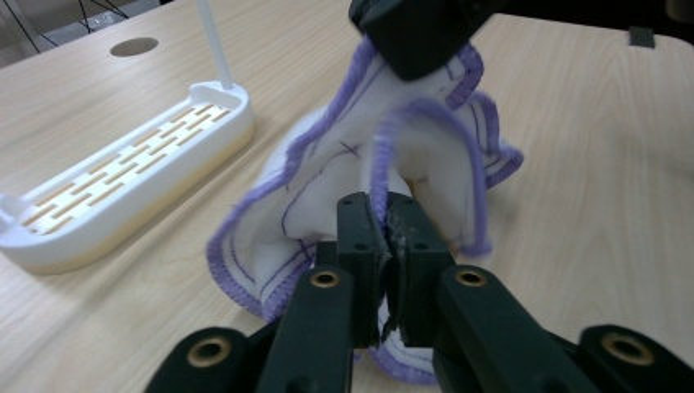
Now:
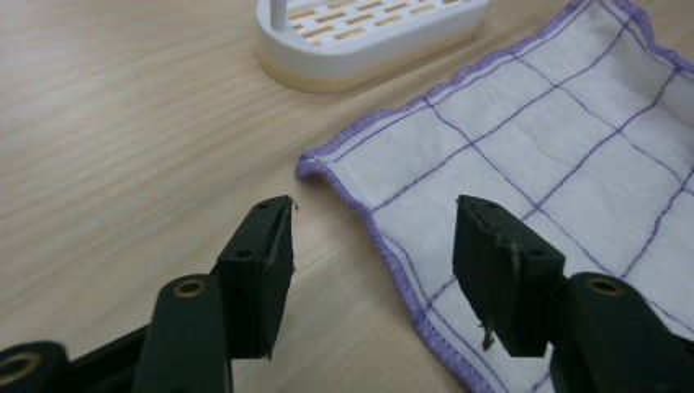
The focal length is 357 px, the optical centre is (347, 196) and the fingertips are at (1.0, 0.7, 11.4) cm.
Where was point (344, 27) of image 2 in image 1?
[103, 188]
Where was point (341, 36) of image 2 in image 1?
[97, 201]
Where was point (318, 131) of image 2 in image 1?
[70, 314]
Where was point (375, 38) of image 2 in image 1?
[121, 193]
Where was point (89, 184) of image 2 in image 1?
out of view
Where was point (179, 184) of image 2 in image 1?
out of view
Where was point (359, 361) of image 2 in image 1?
out of view
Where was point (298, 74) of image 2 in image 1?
[41, 263]
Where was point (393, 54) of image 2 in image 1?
[150, 199]
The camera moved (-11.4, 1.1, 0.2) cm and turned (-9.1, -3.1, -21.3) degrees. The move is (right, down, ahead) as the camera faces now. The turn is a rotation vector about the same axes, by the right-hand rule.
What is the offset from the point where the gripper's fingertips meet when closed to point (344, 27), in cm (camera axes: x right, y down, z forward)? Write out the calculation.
Same point in image 1: (103, 188)
Lens distortion: small
Corrected for the turn = (103, 188) rotated by (9.1, 3.1, 21.3) degrees = (152, 48)
Disparity in x = 152 − 344 = -192 px
Pixels from centre = 152 − 347 = -195 px
Depth = (focal length × move right − pixels from centre × move ahead) / disparity = (357 × (-11.4) − (-195) × 0.2) / (-192) = (-4069.8 − (-39)) / (-192) = -4030.8 / (-192) = 21.0 cm
Right of the camera ≈ -0.2 cm
Down from the camera ≈ -10.1 cm
From the fingertips = (right, down, depth) − fingertips = (-0.2, -10.1, 21.0) − (1.0, 0.7, 11.4) = (-1.2, -10.8, 9.6) cm
Is that point where the fingertips would close? no
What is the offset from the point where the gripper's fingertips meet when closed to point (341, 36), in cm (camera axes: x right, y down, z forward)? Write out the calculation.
Same point in image 1: (97, 201)
Lens distortion: small
Corrected for the turn = (97, 201) rotated by (9.1, 3.1, 21.3) degrees = (143, 58)
Disparity in x = 143 − 341 = -198 px
Pixels from centre = 143 − 347 = -204 px
Depth = (focal length × move right − pixels from centre × move ahead) / disparity = (357 × (-11.4) − (-204) × 0.2) / (-198) = (-4069.8 − (-40.8)) / (-198) = -4029 / (-198) = 20.3 cm
Right of the camera = (x − centre x) × depth / focal length = (341 − 347) × 20.3 / 357 = -0.3 cm
Down from the camera = (y − centre y) × depth / focal length = (36 − 196) × 20.3 / 357 = -9.1 cm
From the fingertips = (right, down, depth) − fingertips = (-0.3, -9.1, 20.3) − (1.0, 0.7, 11.4) = (-1.3, -9.8, 8.9) cm
Is that point where the fingertips would close? no
